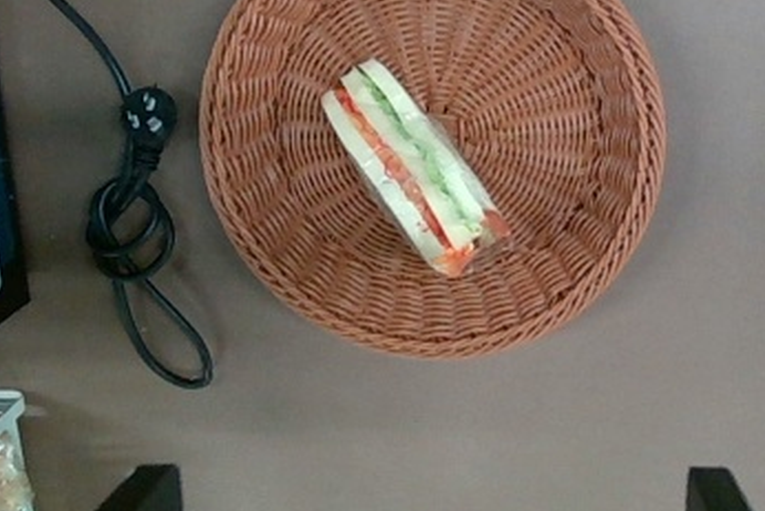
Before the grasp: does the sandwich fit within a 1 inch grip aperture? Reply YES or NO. NO
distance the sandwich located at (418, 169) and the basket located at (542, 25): 5.2 inches
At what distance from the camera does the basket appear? 21.8 inches
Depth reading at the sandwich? 19.8 inches
